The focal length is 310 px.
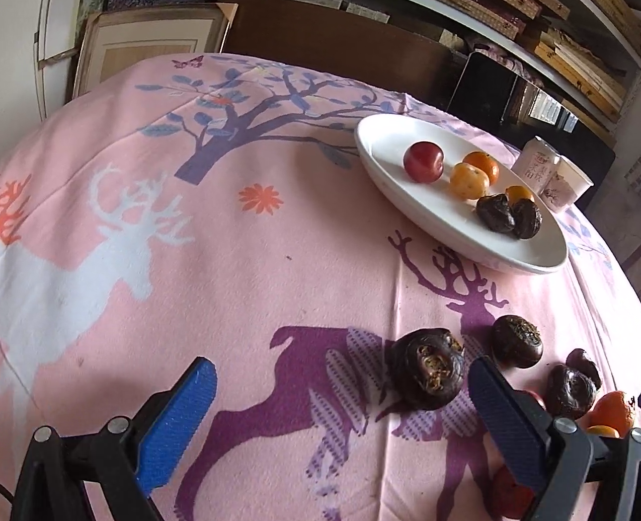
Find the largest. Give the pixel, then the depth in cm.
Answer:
(427, 374), 13.4 cm

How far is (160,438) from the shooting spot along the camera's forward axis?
0.220 ft

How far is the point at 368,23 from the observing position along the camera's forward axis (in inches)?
33.68

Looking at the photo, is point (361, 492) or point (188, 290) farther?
point (188, 290)

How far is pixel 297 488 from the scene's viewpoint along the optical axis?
0.335 ft

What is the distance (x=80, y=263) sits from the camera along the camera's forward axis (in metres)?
0.139

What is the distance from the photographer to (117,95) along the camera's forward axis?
274mm

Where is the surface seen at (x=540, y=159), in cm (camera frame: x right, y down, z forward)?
(32.7, -15.9, 36.4)

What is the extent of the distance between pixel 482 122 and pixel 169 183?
3.847ft

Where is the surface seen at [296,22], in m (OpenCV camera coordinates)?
(-0.103, -0.848, 0.862)

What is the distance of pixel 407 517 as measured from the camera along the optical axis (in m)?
0.099

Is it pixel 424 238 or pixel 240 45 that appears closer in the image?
pixel 424 238

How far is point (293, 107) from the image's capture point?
35.1 cm

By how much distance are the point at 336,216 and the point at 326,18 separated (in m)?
1.036

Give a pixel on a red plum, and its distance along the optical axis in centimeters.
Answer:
(423, 161), 26.3 centimeters

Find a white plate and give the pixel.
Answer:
[396,180]

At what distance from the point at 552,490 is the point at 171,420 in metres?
0.100

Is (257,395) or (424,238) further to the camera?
(424,238)

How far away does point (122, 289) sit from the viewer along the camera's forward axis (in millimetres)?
140

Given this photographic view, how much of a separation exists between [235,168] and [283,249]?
3.70 inches
